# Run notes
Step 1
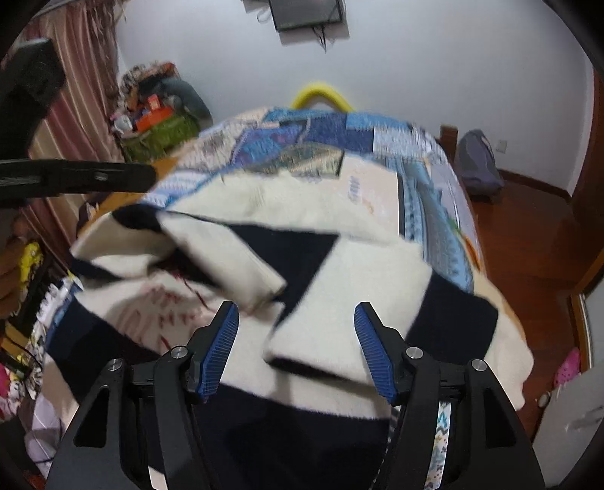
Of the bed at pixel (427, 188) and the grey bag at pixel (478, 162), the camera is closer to the bed.
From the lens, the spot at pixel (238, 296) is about 9 inches away.
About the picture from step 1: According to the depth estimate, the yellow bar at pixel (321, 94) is 49 inches from the camera.
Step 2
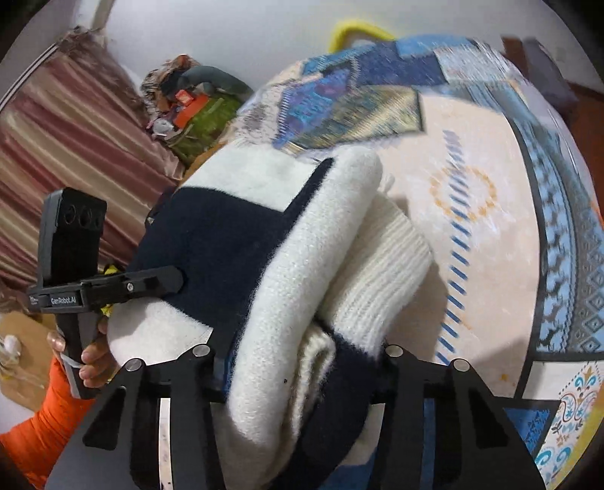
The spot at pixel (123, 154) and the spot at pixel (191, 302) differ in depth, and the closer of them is the spot at pixel (191, 302).
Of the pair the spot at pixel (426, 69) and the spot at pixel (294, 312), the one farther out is the spot at pixel (426, 69).
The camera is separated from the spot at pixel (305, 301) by 3 inches.
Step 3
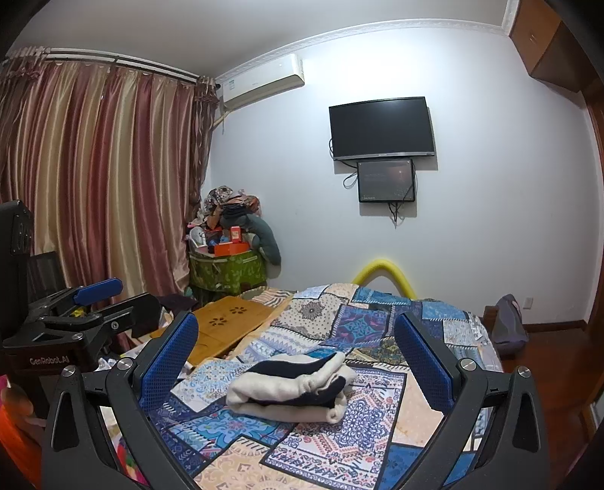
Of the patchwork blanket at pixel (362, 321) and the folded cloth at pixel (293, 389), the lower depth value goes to the folded cloth.
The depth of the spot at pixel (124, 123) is 50 inches.
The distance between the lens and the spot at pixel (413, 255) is 61 inches.
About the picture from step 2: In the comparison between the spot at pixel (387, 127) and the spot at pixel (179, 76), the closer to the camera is the spot at pixel (387, 127).
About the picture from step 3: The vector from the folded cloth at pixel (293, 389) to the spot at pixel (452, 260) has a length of 61 inches.
